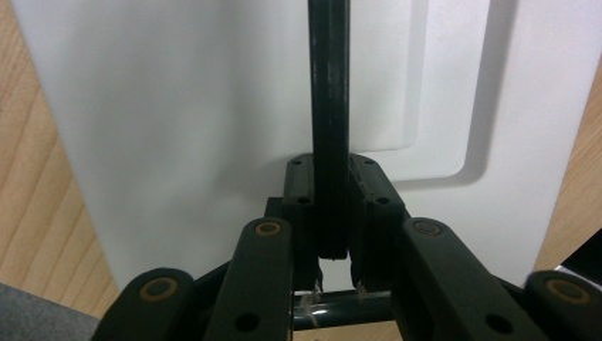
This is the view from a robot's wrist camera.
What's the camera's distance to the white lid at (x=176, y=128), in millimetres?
122 millimetres
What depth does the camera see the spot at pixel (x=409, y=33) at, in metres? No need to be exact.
0.10 metres
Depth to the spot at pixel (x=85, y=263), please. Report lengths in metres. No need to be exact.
0.14 metres
